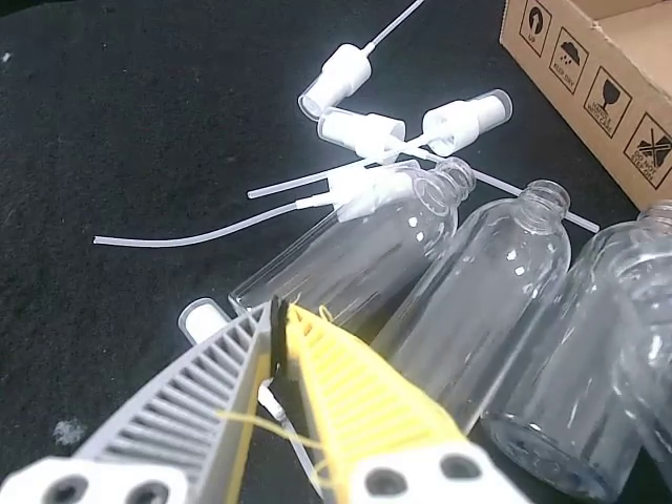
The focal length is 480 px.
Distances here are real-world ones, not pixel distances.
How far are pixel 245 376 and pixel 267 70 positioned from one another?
0.809ft

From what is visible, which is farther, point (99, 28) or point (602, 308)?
point (99, 28)

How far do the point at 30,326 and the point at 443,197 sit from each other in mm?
196

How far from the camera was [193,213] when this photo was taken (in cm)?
24.7

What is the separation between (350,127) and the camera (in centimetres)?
25.1

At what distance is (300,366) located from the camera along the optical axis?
0.372ft

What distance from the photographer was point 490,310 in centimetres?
17.3

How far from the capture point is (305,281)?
0.660 feet

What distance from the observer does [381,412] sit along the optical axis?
9.2cm

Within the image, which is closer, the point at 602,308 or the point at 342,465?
the point at 342,465

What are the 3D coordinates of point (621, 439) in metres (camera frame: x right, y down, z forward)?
(0.088, 0.058, 0.141)

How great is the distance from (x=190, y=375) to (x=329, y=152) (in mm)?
177

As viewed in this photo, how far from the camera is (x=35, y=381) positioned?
0.206 m

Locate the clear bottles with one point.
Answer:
[494, 273]

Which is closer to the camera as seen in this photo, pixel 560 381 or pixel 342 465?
pixel 342 465

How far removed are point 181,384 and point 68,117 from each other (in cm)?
27.2

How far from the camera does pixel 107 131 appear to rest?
0.962 ft

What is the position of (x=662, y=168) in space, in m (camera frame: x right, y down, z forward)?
(0.138, -0.031, 0.196)
